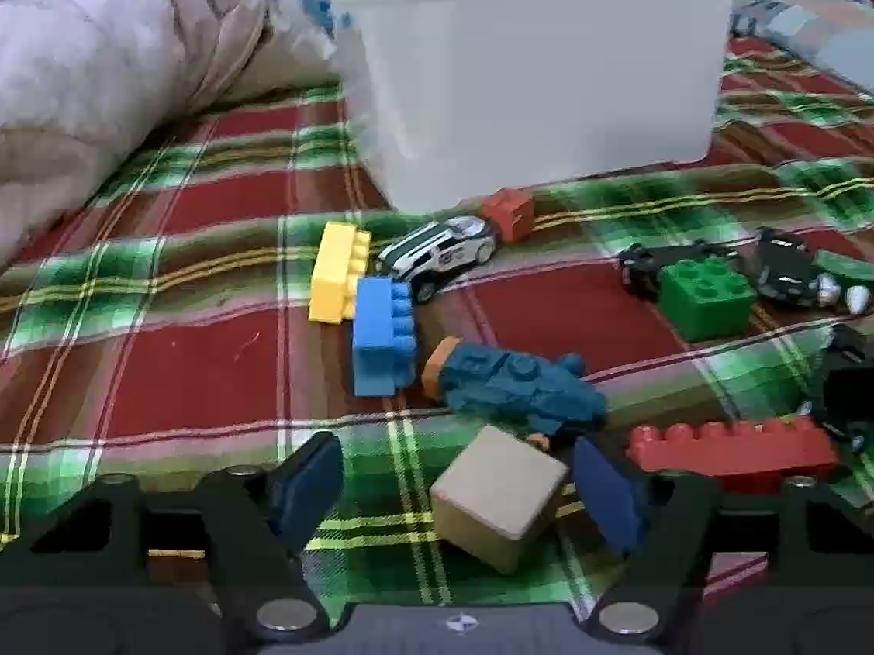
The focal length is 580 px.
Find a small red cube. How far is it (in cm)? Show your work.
Location: (509, 208)
Edge pixels: (495, 193), (528, 233)
Span in the image = √((528 - 495)² + (233 - 193)²) = 52 px
Actual span ≈ 2.8 cm
Distance from the camera = focal length × actual span / span in the image = 580 × 2.8 / 52 = 31.2 cm
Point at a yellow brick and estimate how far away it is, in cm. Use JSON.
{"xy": [341, 260], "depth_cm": 25.7}
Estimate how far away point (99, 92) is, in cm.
36.5
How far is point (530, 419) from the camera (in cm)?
19.6
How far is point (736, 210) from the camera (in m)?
0.32
